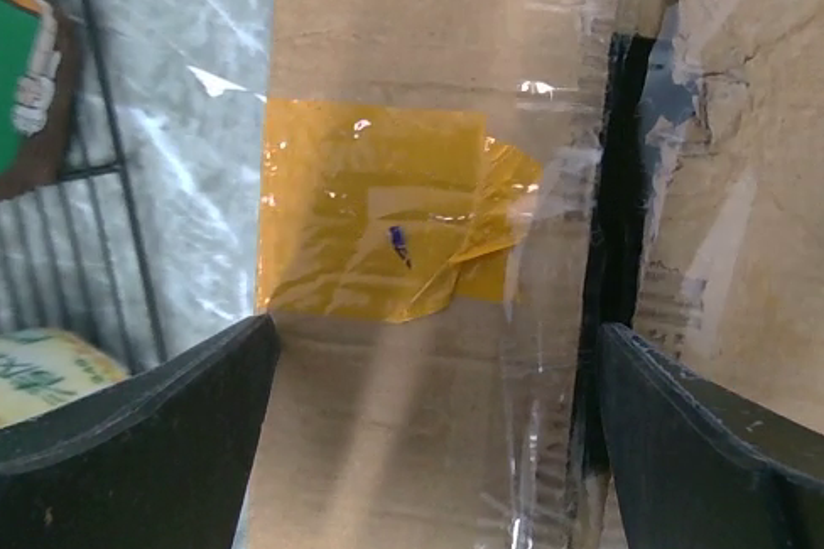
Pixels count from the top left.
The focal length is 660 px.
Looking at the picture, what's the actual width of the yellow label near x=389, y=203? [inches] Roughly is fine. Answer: About 2in, judging by the image.
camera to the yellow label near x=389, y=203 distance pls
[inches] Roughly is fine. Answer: 6in, roughly.
